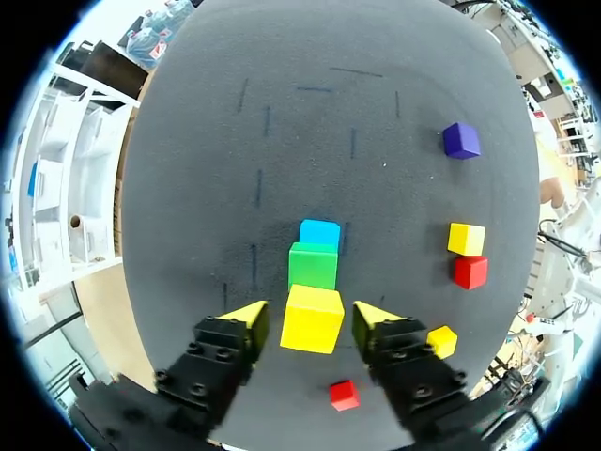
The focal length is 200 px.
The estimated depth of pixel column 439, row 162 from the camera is 6.6 inches.
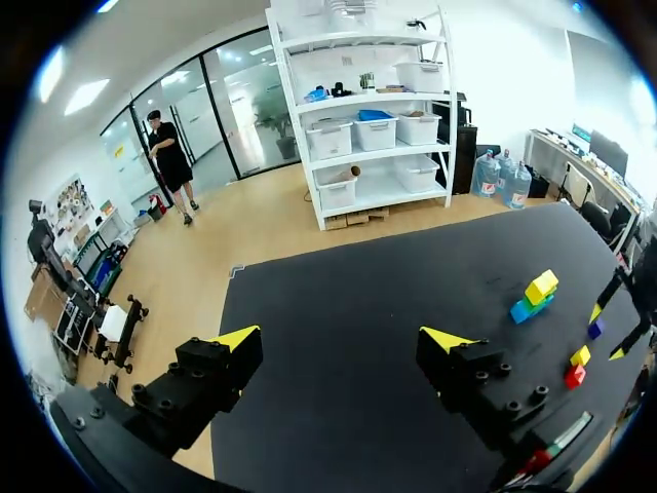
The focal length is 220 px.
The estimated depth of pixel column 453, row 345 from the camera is 3.1 inches.
